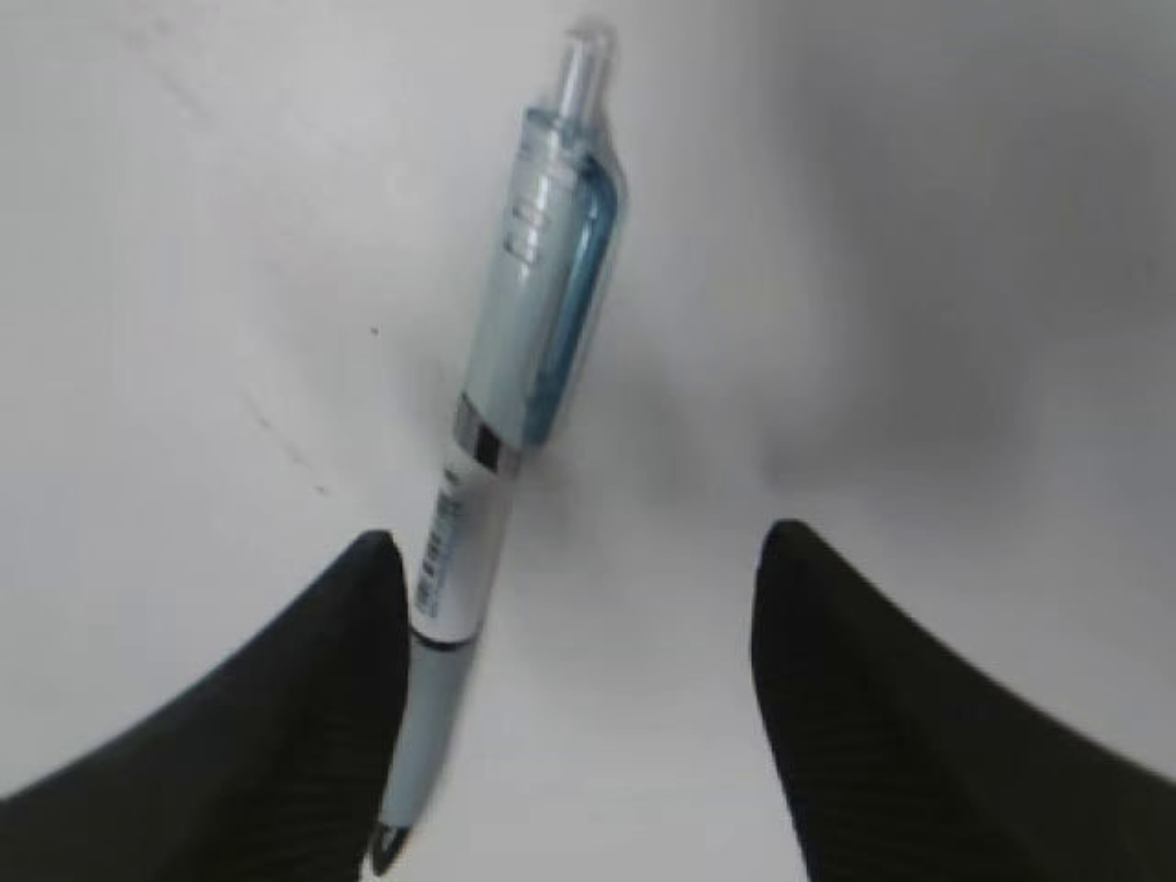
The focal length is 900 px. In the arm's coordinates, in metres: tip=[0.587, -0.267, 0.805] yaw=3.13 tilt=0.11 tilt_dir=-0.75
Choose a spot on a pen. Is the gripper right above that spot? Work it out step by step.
Pen: pixel (557, 239)
Where the gripper would land: (592, 511)
Offset right in the image ≈ -0.005 m
Offset up in the image ≈ 0.045 m
Image right, in the arm's axes = (cos(yaw), sin(yaw)) = (cos(3.13), sin(3.13)) = (-1.000, 0.012)
Image up, in the arm's axes = (-sin(yaw), cos(yaw)) = (-0.012, -1.000)
Move = offset right × image right + offset up × image up = -0.005 × (-1.000, 0.012) + 0.045 × (-0.012, -1.000) = (0.004, -0.045) m
New position = tip + move = (0.587, -0.267) + (0.004, -0.045) = (0.591, -0.312) m
Length of the move = √(0.004² + (-0.045)²) = 0.045 m
Lined up (within 0.02 m)? 0.045 ≥ 0.02, so no
